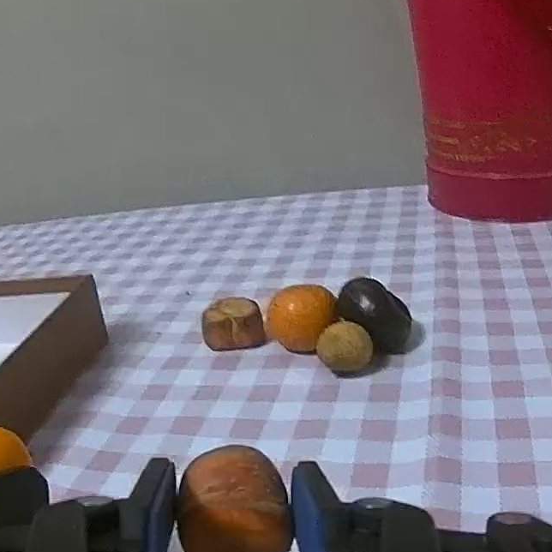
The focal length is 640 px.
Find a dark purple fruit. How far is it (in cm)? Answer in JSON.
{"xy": [366, 304], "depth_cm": 30.9}
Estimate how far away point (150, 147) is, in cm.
67.7
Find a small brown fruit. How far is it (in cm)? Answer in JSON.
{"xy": [232, 498], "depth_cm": 12.7}
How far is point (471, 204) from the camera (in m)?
0.468
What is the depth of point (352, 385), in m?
0.301
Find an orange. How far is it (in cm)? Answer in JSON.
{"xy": [303, 309], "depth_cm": 32.4}
